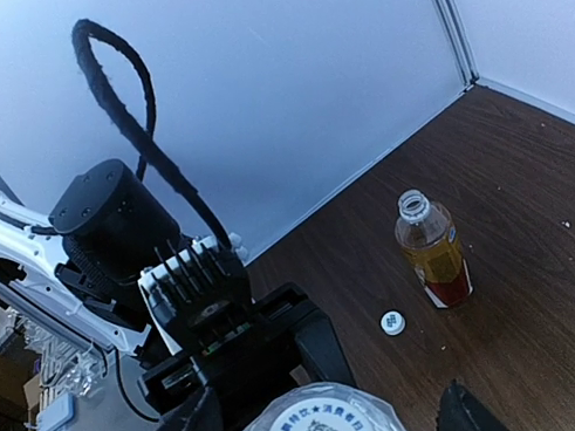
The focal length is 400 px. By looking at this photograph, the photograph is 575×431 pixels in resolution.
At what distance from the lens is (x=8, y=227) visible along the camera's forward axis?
321mm

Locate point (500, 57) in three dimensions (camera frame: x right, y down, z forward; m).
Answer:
(0.401, -0.299, 0.637)

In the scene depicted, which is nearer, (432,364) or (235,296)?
(235,296)

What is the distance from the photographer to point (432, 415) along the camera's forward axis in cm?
39.9

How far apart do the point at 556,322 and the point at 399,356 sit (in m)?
0.201

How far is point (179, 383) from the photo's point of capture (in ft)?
0.586

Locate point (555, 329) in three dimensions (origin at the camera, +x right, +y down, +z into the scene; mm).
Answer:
(306, 137, 374)

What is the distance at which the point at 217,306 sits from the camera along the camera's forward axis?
142 millimetres

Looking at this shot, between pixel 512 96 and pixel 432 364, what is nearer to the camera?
pixel 432 364

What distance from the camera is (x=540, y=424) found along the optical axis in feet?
1.055

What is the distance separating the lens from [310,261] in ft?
2.180

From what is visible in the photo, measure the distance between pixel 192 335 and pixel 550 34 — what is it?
643 millimetres

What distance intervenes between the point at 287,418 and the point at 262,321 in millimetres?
99

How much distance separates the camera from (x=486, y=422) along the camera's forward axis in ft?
0.226

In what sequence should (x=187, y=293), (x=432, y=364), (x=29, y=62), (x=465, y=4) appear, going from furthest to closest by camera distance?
1. (x=465, y=4)
2. (x=29, y=62)
3. (x=432, y=364)
4. (x=187, y=293)

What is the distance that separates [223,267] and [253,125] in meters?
0.565

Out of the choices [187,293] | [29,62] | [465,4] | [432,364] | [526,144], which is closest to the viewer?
[187,293]

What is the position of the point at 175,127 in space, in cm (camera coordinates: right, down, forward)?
(-18.4, -14.1, 61.7)

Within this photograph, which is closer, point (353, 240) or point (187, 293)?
point (187, 293)

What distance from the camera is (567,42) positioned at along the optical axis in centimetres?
45.6

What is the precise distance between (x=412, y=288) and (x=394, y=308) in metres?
0.038

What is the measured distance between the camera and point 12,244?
313 millimetres

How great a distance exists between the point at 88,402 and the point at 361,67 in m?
0.878
